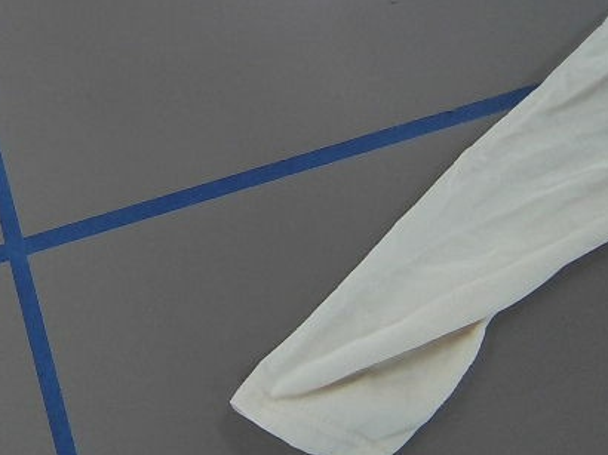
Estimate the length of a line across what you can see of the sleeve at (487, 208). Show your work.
True size: about 7.9 cm
Edges: (449, 168), (551, 275)
Size in pixels = sqrt((551 - 449)^2 + (275 - 168)^2) = 148 px
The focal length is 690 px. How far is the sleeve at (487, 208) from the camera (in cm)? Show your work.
Distance = focal length * true size / size in pixels = 690 * 7.9 / 148 = 36.8 cm
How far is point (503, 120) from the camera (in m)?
0.404
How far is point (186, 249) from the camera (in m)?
0.388
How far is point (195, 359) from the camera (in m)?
0.375
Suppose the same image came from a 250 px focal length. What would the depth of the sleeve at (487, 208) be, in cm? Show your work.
Distance = focal length * true size / size in pixels = 250 * 7.9 / 148 = 13.3 cm
